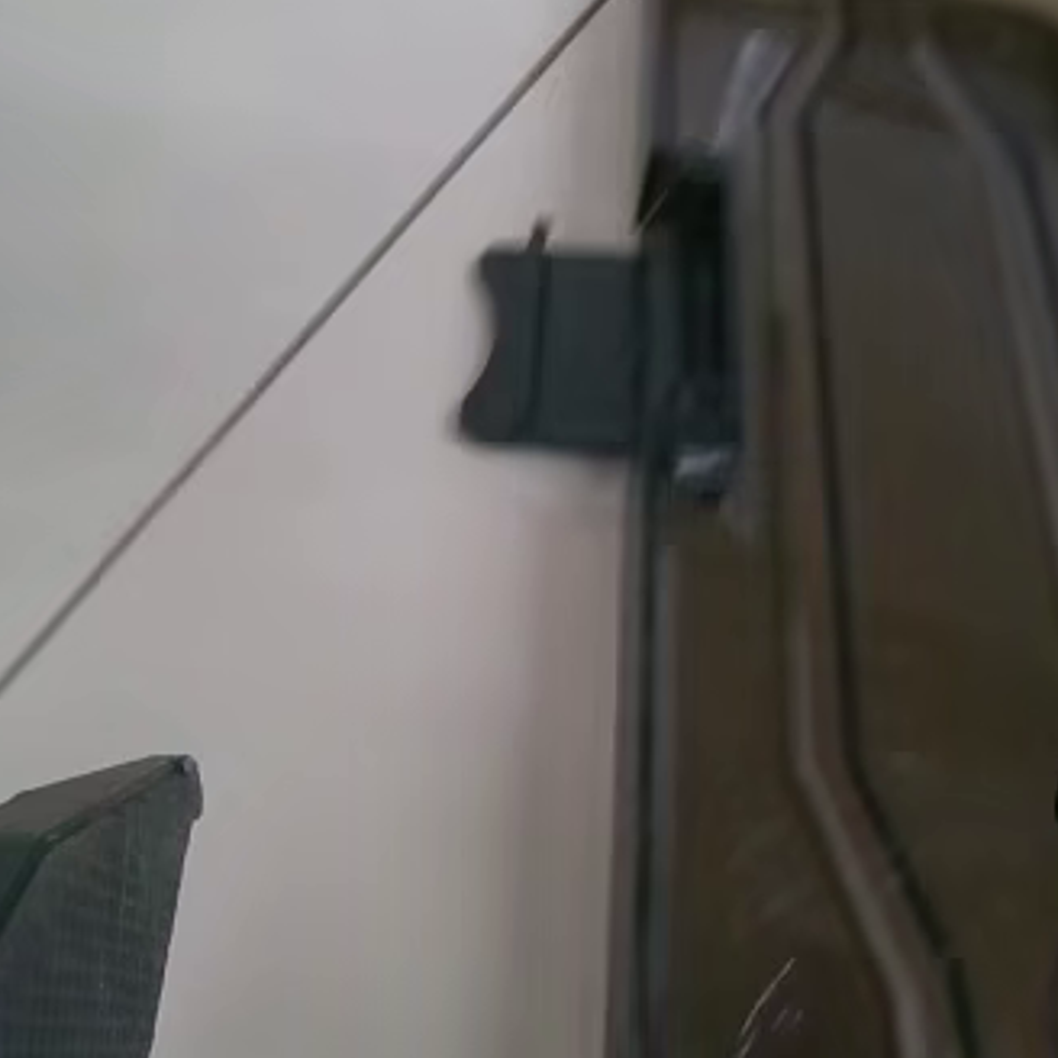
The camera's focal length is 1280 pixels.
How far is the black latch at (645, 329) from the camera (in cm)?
16.9
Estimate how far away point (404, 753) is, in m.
0.133
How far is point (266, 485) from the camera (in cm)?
15.2
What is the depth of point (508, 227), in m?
0.180
